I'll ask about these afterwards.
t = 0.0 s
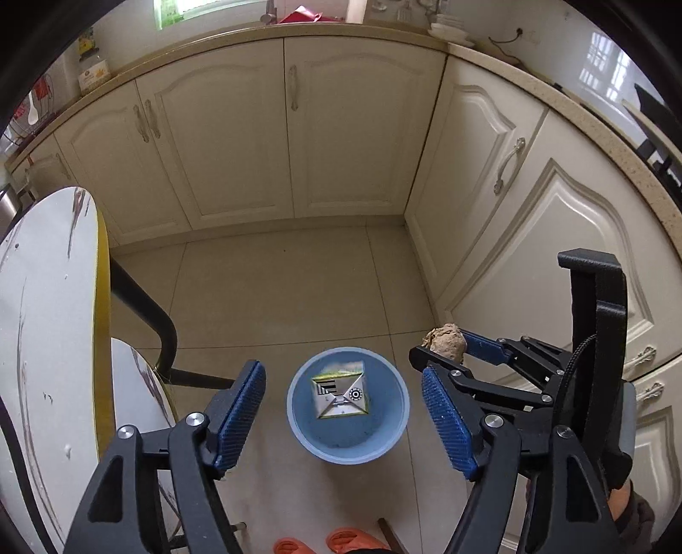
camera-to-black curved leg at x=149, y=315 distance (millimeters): 312
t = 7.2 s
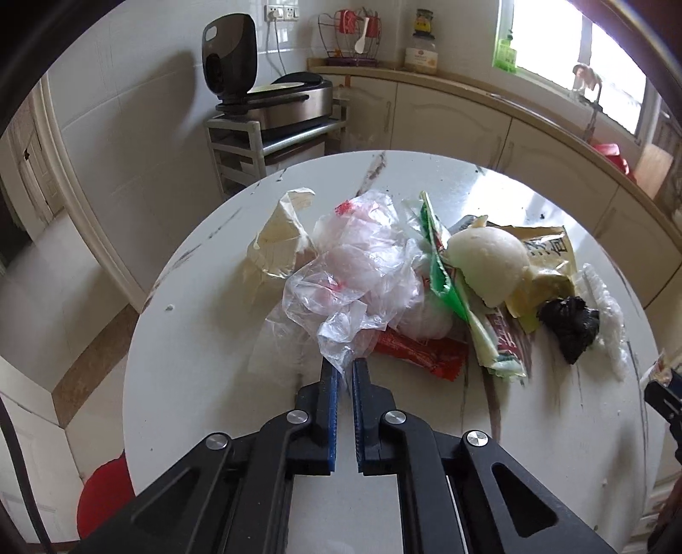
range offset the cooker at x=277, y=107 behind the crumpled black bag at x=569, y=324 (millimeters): 454
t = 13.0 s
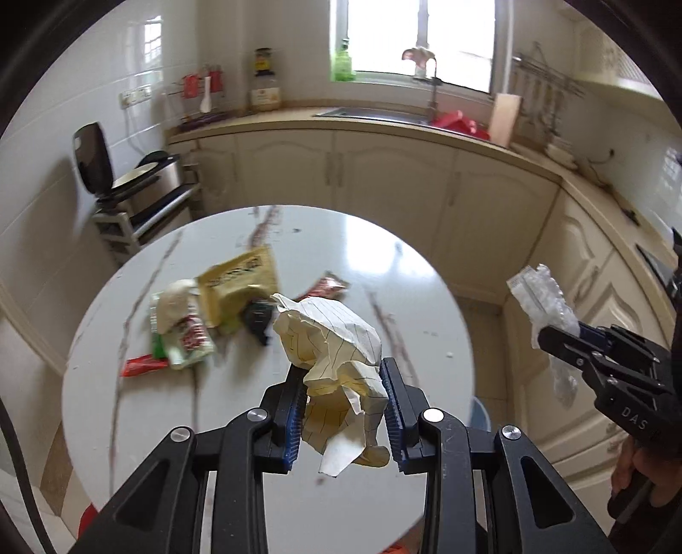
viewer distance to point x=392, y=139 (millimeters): 766
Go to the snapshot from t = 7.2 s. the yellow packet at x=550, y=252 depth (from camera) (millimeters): 163
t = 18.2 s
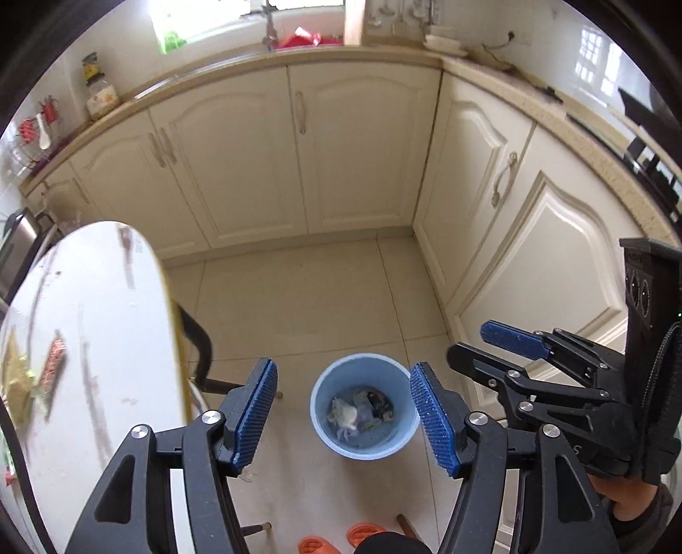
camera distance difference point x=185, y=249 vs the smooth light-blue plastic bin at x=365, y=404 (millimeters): 243
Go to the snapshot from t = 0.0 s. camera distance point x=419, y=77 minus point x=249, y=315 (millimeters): -304
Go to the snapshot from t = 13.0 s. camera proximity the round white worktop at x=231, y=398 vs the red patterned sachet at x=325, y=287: round white worktop
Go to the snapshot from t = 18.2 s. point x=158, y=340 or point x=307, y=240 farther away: point x=307, y=240
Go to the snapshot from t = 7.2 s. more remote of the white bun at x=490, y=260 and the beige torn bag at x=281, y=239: beige torn bag
